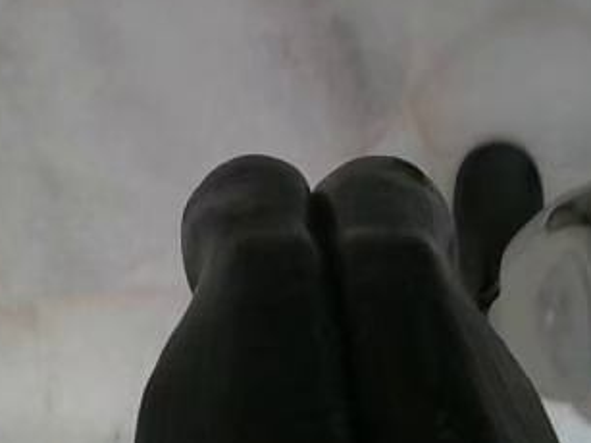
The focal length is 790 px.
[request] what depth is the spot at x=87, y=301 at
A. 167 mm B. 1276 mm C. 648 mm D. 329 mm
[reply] C. 648 mm
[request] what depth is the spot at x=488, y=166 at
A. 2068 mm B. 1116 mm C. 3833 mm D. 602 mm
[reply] D. 602 mm
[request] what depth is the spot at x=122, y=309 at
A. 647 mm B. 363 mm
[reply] A. 647 mm
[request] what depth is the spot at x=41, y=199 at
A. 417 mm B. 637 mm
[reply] B. 637 mm
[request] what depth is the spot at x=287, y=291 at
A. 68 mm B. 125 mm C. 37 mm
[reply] A. 68 mm
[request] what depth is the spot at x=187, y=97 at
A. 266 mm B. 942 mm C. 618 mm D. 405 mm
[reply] C. 618 mm
